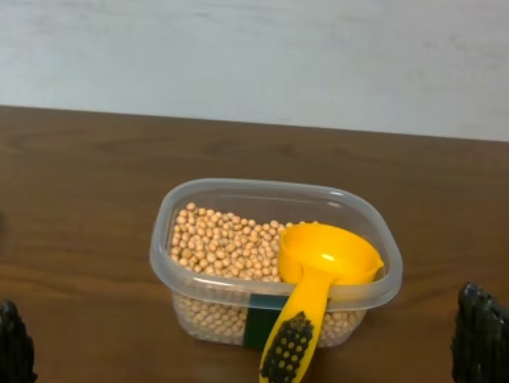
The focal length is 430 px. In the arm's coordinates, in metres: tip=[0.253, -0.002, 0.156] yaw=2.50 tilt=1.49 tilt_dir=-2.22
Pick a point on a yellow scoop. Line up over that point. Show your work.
Yellow scoop: at (327, 256)
Going straight down, the gripper lands: below the picture
Error right in the picture ≈ 0.076 m
Error up in the picture ≈ 0.171 m
Picture right, in the arm's axes = (cos(yaw), sin(yaw)) = (cos(2.50), sin(2.50)) = (-0.801, 0.598)
Picture up, in the arm's axes = (-sin(yaw), cos(yaw)) = (-0.598, -0.801)
Move = error right × picture right + error up × picture up = 0.076 × (-0.801, 0.598) + 0.171 × (-0.598, -0.801) = (-0.163, -0.092) m
Target = tip + move = (0.253, -0.002) + (-0.163, -0.092) = (0.090, -0.094) m
Distance to move = √((-0.163)² + (-0.092)²) = 0.187 m
Lined up before the move (within 0.02 m)? 0.187 ≥ 0.02, so no
